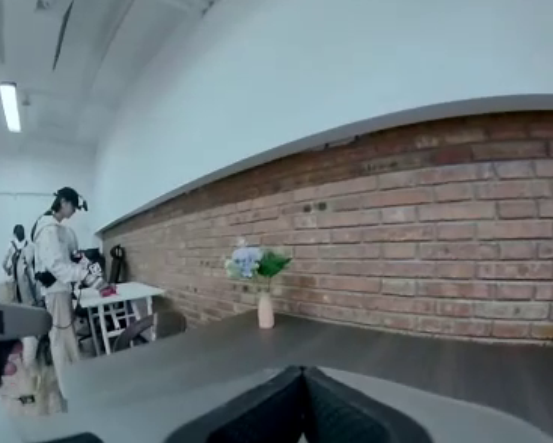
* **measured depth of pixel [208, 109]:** 117 centimetres
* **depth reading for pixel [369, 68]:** 62 centimetres
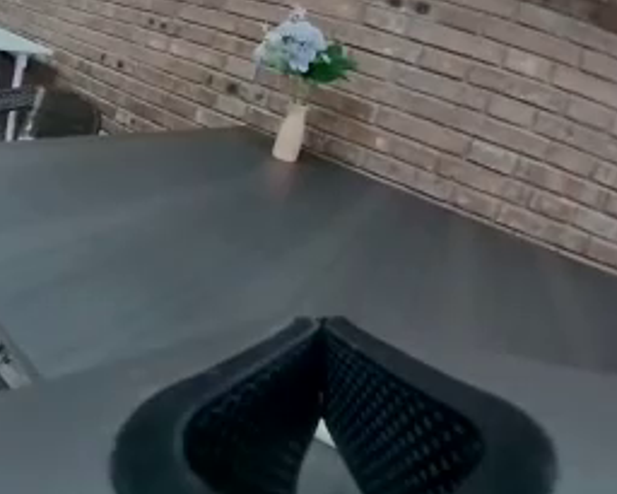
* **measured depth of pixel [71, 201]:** 39 centimetres
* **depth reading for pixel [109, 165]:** 50 centimetres
